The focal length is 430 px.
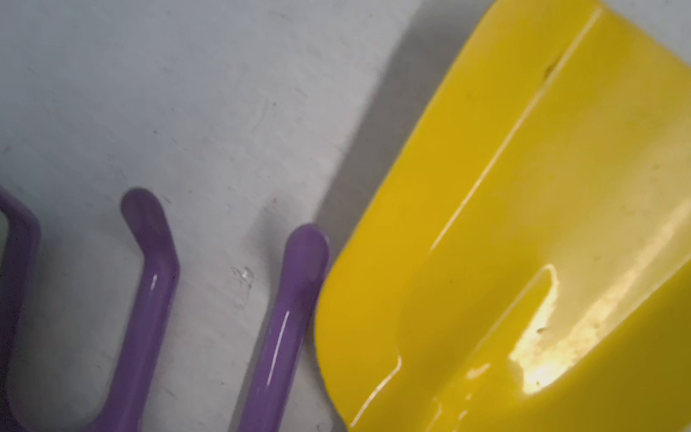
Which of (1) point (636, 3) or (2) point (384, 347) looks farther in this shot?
(1) point (636, 3)

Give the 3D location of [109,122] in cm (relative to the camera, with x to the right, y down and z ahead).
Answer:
(-5.6, -2.1, 9.7)

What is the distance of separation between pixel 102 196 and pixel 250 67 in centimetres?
4.4

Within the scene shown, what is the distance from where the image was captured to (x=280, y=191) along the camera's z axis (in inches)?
3.86

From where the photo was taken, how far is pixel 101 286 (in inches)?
3.62

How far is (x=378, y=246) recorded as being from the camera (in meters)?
0.09

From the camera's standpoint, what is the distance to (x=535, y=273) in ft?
0.29

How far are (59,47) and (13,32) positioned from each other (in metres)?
0.01

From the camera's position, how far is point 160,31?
101mm

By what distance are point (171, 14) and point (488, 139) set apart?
2.91 inches

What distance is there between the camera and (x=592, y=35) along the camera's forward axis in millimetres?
93

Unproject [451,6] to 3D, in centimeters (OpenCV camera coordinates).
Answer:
(2.1, -4.1, 10.4)

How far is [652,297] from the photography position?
0.292 ft

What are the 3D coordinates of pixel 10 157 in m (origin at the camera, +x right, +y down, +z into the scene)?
(-0.081, -0.014, 0.095)

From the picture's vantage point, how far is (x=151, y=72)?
0.10 meters

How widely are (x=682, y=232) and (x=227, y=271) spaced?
0.09 meters

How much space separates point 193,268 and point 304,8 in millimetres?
60

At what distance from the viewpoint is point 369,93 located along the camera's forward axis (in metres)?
0.10

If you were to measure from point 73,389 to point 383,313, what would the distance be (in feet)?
0.24
